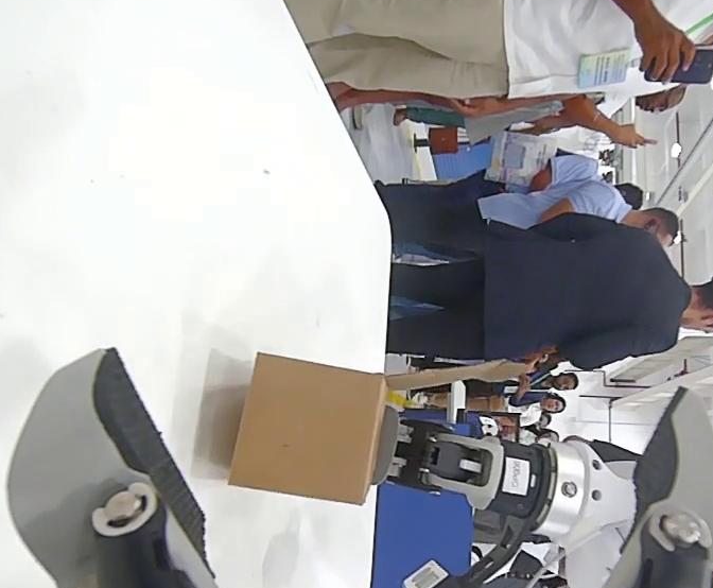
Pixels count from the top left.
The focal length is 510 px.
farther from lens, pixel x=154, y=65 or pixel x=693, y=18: Pixel x=693, y=18.
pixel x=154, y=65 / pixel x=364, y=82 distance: 166.7 cm.
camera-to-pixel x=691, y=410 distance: 10.0 cm.
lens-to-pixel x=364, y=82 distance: 184.1 cm.
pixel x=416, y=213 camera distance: 264.2 cm.
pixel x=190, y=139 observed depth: 32.0 cm.
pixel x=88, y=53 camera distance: 24.6 cm.
